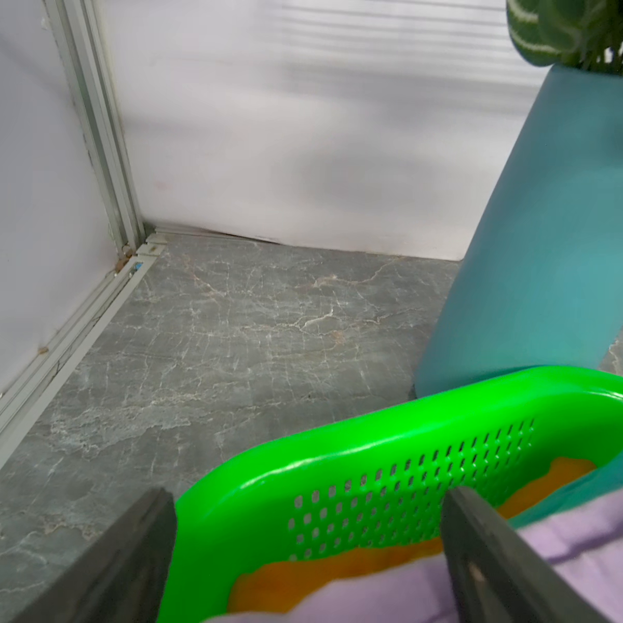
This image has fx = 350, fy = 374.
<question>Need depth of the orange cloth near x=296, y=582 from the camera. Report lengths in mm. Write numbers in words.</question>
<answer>one hundred forty-four millimetres</answer>
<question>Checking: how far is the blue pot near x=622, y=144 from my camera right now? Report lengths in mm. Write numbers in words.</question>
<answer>one hundred thirty-seven millimetres</answer>
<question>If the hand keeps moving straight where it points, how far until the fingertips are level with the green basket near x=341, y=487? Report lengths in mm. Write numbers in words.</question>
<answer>forty millimetres</answer>
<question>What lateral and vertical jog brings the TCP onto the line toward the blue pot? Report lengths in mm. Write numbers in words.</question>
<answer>right one hundred twenty-six millimetres, up eighty millimetres</answer>
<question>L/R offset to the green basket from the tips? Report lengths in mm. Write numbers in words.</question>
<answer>right seventeen millimetres</answer>
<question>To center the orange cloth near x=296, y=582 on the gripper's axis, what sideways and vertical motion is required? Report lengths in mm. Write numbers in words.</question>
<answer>left two millimetres, down seventy-two millimetres</answer>
